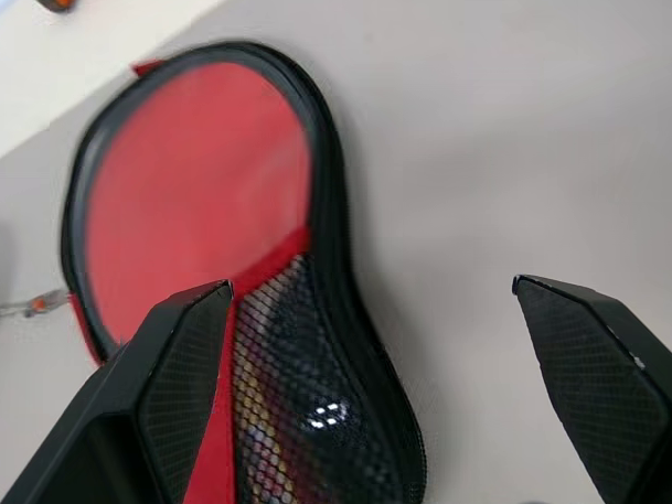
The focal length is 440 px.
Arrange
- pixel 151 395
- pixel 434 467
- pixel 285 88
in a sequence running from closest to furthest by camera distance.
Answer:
pixel 151 395
pixel 434 467
pixel 285 88

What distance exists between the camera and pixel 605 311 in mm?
76

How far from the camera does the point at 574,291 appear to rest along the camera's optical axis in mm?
85

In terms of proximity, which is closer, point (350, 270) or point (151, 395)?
point (151, 395)

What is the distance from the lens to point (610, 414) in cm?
7.1

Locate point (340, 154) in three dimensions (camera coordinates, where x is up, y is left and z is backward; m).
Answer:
(0.045, -0.002, -0.204)

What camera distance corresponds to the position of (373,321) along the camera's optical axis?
0.594 feet

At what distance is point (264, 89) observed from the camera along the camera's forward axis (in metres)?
0.227

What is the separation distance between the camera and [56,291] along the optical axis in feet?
0.904

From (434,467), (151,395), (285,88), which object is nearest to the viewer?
(151,395)

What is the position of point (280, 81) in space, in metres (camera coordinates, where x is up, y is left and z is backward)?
(0.088, 0.028, -0.223)

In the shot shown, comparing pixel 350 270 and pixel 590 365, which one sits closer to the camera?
pixel 590 365

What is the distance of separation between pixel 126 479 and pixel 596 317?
0.258ft

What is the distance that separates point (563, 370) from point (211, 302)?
0.234 feet

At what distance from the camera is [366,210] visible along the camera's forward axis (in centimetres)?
19.4

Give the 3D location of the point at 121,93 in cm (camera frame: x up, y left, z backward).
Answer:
(10.3, 13.8, -27.7)

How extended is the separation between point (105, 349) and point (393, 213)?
17.5 cm

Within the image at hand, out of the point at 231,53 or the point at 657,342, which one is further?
the point at 231,53

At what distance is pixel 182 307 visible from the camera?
7.8cm

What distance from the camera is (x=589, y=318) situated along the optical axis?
0.249ft

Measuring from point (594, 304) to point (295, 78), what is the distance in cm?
18.4
